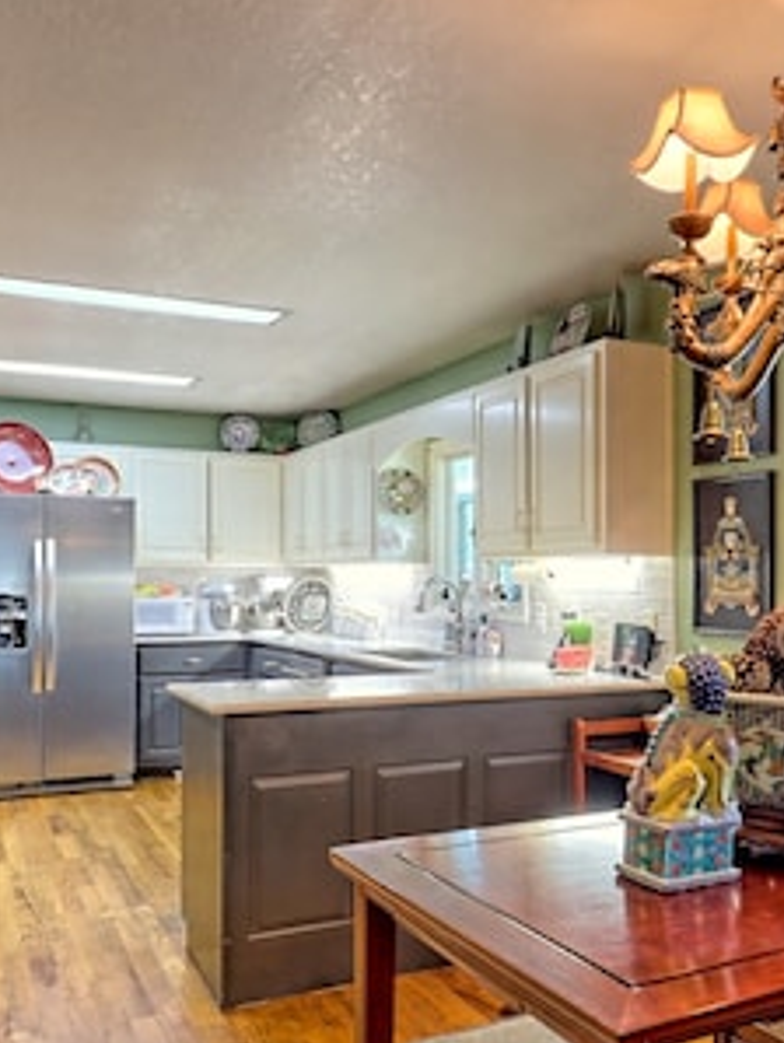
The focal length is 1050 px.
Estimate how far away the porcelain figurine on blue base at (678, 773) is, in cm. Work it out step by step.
Edge pixels: (692, 653), (677, 893)
Actual size: about 36.2 cm
Size in the image = sqrt((692 - 677)^2 + (893 - 653)^2) = 240 px
Distance = focal length * actual size / size in the image = 1050 * 36.2 / 240 = 158.4 cm
